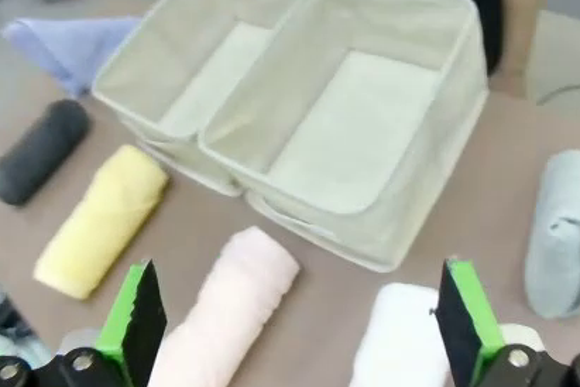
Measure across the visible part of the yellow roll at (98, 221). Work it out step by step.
Actual span ≈ 8.5 cm
Edges: (76, 206), (129, 242)
Span in pixels = √((129 - 76)² + (242 - 206)²) = 64 px
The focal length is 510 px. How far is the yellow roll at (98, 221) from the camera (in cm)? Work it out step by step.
Depth = focal length × actual span / span in pixels = 510 × 8.5 / 64 = 67.7 cm
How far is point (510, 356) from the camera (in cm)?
9.2
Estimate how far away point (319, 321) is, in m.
0.534
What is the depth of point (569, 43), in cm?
164.5
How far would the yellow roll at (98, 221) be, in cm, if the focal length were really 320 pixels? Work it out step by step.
Depth = focal length × actual span / span in pixels = 320 × 8.5 / 64 = 42.5 cm
